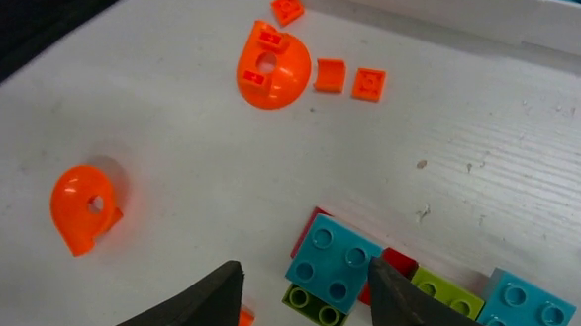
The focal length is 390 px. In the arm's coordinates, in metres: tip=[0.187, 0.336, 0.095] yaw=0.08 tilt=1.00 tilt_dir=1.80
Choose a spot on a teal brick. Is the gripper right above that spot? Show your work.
Teal brick: pixel (525, 308)
Going straight down, the gripper lands at: (314, 266)
Offset right in the picture ≈ 0.086 m
Offset up in the picture ≈ -0.019 m
Picture right, in the arm's axes = (cos(yaw), sin(yaw)) = (cos(0.08), sin(0.08)) = (0.997, 0.080)
Picture up, in the arm's axes = (-sin(yaw), cos(yaw)) = (-0.080, 0.997)
Move = offset right × picture right + offset up × picture up = 0.086 × (0.997, 0.080) + (-0.019) × (-0.080, 0.997) = (0.087, -0.012) m
Target = tip + move = (0.187, 0.336) + (0.087, -0.012) = (0.274, 0.324) m
Length of the move = √(0.087² + (-0.012)²) = 0.088 m
Lined up (within 0.02 m)? 0.088 ≥ 0.02, so no
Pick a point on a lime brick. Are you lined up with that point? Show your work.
Lime brick: pixel (445, 291)
Going straight down, the gripper lands at: (314, 266)
Offset right in the picture ≈ 0.054 m
Offset up in the picture ≈ -0.012 m
Picture right, in the arm's axes = (cos(yaw), sin(yaw)) = (cos(0.08), sin(0.08)) = (0.997, 0.080)
Picture up, in the arm's axes = (-sin(yaw), cos(yaw)) = (-0.080, 0.997)
Move = offset right × picture right + offset up × picture up = 0.054 × (0.997, 0.080) + (-0.012) × (-0.080, 0.997) = (0.055, -0.008) m
Target = tip + move = (0.187, 0.336) + (0.055, -0.008) = (0.242, 0.328) m
Length of the move = √(0.055² + (-0.008)²) = 0.056 m
Lined up (within 0.02 m)? 0.056 ≥ 0.02, so no
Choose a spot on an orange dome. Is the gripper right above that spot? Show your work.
Orange dome: pixel (84, 204)
Going straight down, the gripper lands at: (314, 266)
Offset right in the picture ≈ -0.159 m
Offset up in the picture ≈ 0.039 m
Picture right, in the arm's axes = (cos(yaw), sin(yaw)) = (cos(0.08), sin(0.08)) = (0.997, 0.080)
Picture up, in the arm's axes = (-sin(yaw), cos(yaw)) = (-0.080, 0.997)
Move = offset right × picture right + offset up × picture up = -0.159 × (0.997, 0.080) + 0.039 × (-0.080, 0.997) = (-0.162, 0.026) m
Target = tip + move = (0.187, 0.336) + (-0.162, 0.026) = (0.025, 0.362) m
Length of the move = √((-0.162)² + 0.026²) = 0.164 m
Lined up (within 0.02 m)? 0.164 ≥ 0.02, so no
